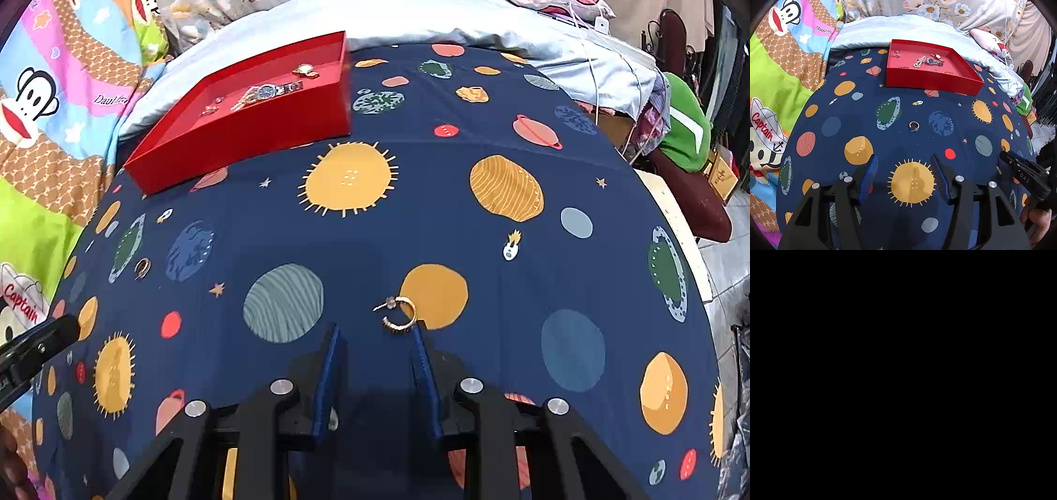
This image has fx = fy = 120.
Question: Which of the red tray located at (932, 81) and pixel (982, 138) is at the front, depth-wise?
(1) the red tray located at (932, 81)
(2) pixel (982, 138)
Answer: 2

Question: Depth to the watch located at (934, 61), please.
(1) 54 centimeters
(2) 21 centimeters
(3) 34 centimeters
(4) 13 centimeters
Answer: 3

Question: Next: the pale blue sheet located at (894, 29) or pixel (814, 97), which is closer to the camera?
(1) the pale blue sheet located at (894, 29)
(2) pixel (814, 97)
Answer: 2

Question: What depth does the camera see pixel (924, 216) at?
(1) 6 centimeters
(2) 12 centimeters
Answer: 2

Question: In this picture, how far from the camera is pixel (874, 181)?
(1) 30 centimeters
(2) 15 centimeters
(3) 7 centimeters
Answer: 2

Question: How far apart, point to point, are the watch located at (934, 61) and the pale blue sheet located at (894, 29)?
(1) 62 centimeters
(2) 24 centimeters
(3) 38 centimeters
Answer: 3

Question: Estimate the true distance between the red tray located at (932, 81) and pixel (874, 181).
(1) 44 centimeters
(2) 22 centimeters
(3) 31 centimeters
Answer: 2

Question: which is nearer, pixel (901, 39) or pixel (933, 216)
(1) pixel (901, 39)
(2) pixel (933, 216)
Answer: 2

